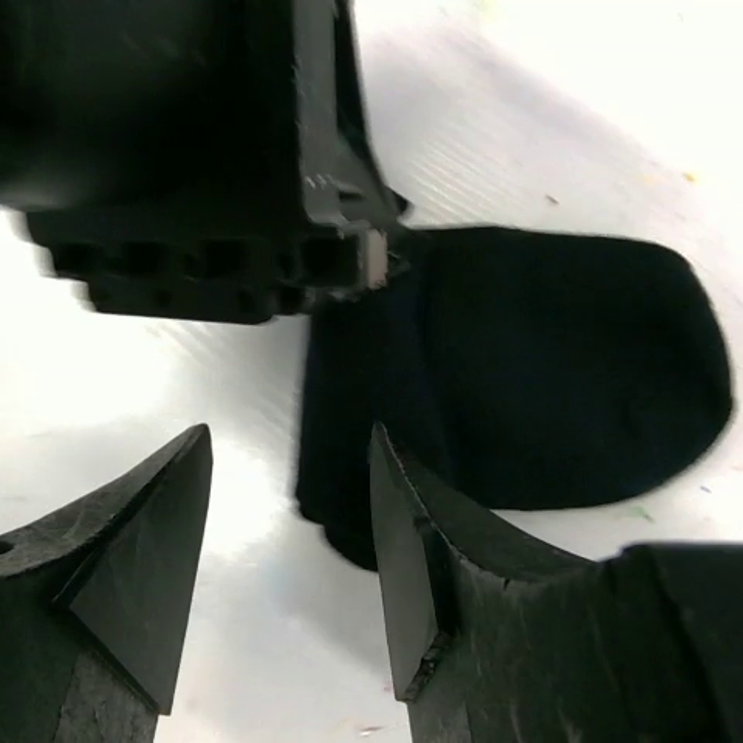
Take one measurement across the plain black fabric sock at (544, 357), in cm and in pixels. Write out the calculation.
True size ≈ 13.1 cm
Edges: (302, 425), (712, 311)
Apparent size = √((712 − 302)² + (425 − 311)²) = 426 px
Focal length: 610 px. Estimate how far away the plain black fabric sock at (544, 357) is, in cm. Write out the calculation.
Distance from the camera = focal length × true size / apparent size = 610 × 13.1 / 426 = 18.8 cm
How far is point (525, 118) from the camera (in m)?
0.203
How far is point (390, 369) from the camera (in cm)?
18.9
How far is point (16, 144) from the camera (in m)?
0.071
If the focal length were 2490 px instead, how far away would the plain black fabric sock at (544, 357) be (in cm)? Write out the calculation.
Distance from the camera = focal length × true size / apparent size = 2490 × 13.1 / 426 = 76.6 cm
